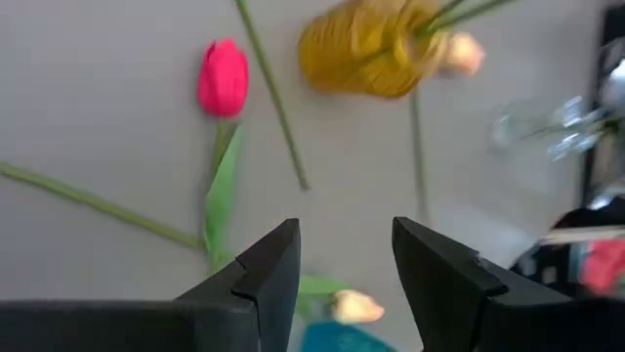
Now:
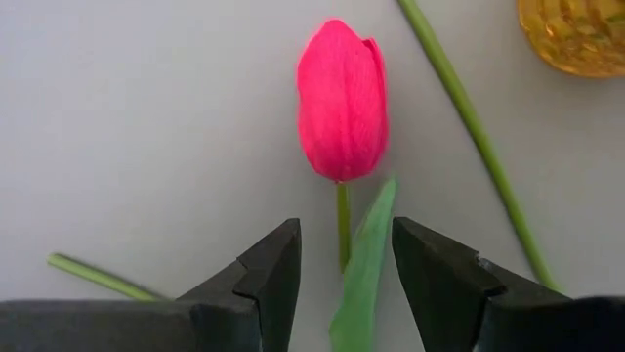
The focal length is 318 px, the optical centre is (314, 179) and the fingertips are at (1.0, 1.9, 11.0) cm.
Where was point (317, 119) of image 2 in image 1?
[218, 85]
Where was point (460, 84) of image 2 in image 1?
[275, 85]
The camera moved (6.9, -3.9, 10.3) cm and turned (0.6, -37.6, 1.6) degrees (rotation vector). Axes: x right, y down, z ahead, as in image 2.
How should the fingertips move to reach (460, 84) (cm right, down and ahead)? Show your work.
Same point in image 1: (275, 85)
Lens distortion: small, but there's too little parallax to triangulate reliably
Depth ≈ 11.9 cm
Right of the camera = (x - centre x) * depth / focal length = (460 - 314) * 11.9 / 318 = 5.5 cm
Down from the camera = (y - centre y) * depth / focal length = (84 - 179) * 11.9 / 318 = -3.6 cm
Offset = (right, down, depth) - fingertips = (5.5, -3.6, 11.9) - (1.0, 1.9, 11.0) = (4.5, -5.5, 0.9) cm
Between the fingers? no
